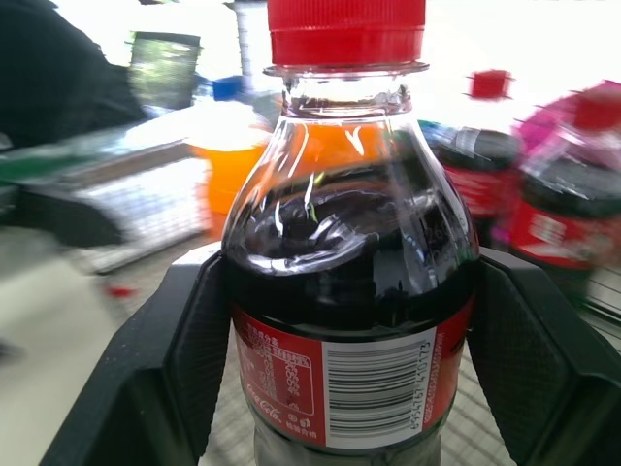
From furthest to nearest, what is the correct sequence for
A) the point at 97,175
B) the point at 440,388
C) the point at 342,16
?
the point at 97,175 → the point at 440,388 → the point at 342,16

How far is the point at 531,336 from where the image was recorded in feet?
0.210

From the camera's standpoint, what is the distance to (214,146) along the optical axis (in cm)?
26.7

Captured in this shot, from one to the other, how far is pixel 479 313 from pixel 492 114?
0.709 feet

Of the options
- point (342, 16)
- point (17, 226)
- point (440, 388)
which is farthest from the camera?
point (17, 226)

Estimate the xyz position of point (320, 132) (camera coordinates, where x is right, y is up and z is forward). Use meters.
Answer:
(0.003, 0.020, 0.077)

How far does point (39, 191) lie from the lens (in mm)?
194

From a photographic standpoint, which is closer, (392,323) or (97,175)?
(392,323)

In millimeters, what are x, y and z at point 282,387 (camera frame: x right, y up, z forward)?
(-5, -32, 78)

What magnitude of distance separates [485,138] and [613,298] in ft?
0.536

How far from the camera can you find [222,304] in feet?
0.275

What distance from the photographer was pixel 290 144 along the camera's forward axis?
3.19 inches

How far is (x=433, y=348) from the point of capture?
0.074 m

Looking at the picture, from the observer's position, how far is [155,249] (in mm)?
374

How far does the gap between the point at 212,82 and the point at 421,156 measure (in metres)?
0.219

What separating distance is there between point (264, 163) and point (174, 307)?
0.037 metres

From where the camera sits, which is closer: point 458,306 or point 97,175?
point 458,306

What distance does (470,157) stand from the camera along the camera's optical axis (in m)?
0.249

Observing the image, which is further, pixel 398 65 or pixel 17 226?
pixel 17 226

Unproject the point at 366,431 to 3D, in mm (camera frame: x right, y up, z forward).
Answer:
(12, -41, 79)

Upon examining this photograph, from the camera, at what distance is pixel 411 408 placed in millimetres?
79

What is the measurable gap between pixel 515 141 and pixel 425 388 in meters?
0.225

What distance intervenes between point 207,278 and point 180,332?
0.051ft
